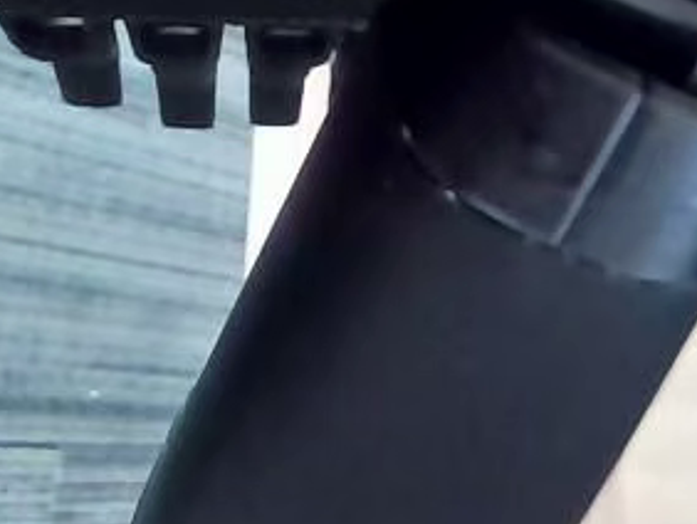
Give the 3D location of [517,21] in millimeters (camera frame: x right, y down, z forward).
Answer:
(11, -16, 48)

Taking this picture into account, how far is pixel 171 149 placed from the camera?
20.27 inches

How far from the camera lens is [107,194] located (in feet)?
1.578

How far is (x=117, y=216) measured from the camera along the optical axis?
0.483 meters

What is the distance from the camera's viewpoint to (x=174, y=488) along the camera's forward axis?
2.27 inches

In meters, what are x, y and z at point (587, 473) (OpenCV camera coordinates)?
(0.017, 0.015, 0.054)

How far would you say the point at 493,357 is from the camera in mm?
52

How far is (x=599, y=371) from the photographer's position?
0.052 meters

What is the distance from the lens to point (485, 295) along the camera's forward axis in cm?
5.0

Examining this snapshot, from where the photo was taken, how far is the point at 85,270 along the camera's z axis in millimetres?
465

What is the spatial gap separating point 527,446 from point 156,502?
0.029m

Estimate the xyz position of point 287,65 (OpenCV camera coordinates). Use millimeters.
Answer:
(-11, -34, 126)

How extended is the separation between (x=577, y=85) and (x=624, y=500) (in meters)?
0.693

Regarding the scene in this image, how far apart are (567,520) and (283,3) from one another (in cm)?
5.8

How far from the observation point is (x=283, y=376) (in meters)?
0.053

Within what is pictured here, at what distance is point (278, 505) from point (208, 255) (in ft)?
1.562

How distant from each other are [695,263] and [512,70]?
0.057 feet
